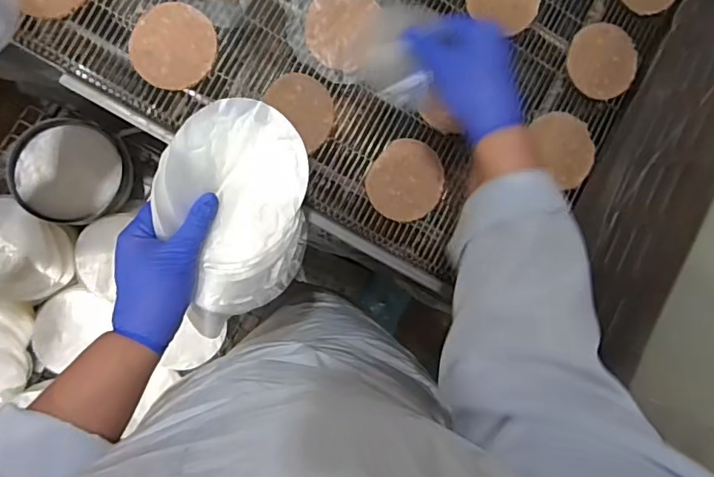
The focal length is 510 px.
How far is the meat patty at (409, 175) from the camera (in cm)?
54.5
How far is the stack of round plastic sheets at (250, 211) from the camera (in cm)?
42.8
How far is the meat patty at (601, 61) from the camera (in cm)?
58.7
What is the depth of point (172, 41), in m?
0.508
